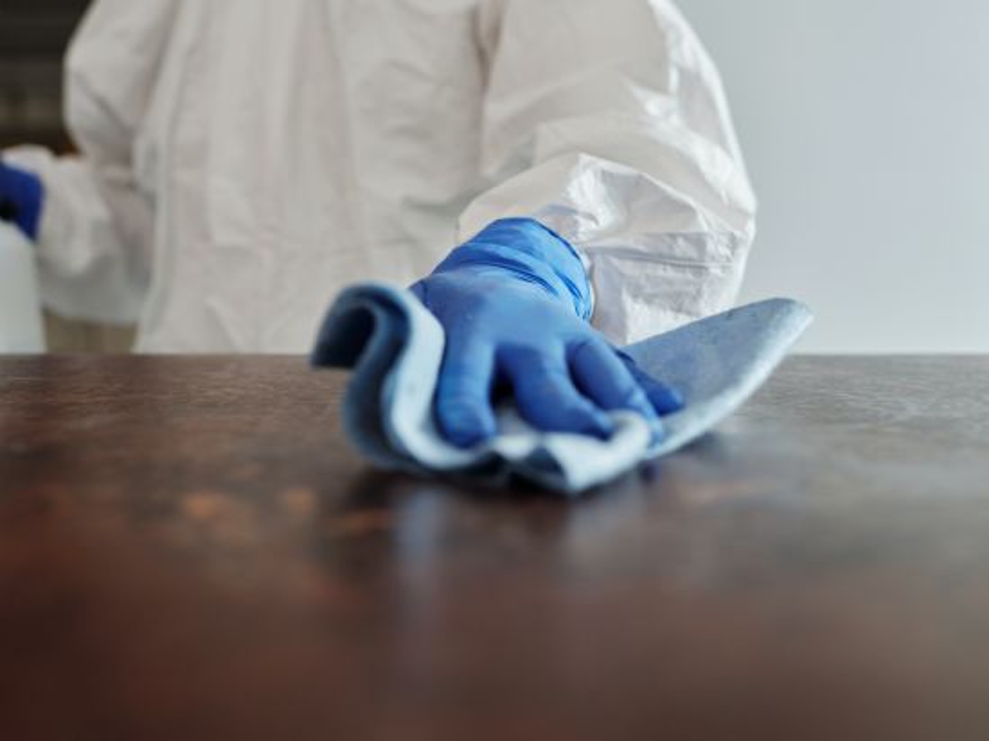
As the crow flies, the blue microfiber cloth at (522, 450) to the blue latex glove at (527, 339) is fifteen centimetres.
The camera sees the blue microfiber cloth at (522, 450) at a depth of eighty-three centimetres.
